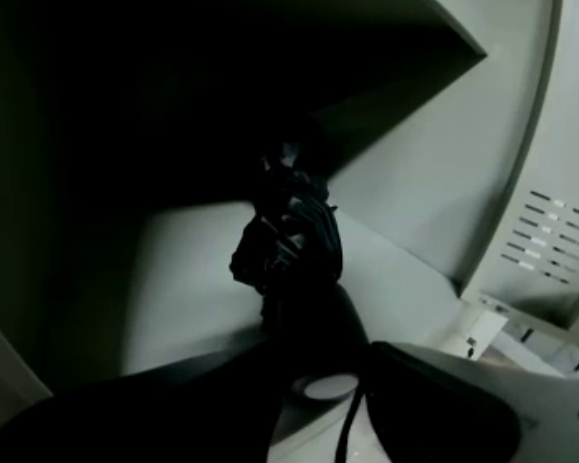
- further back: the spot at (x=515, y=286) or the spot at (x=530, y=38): The spot at (x=515, y=286)
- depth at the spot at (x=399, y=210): 24.1 centimetres
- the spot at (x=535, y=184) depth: 12.9 centimetres
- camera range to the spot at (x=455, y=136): 17.5 centimetres
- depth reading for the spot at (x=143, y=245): 20.5 centimetres
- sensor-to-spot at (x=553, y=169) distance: 11.7 centimetres
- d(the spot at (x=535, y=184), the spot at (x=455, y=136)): 7.6 centimetres
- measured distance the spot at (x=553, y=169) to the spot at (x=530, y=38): 10.1 centimetres
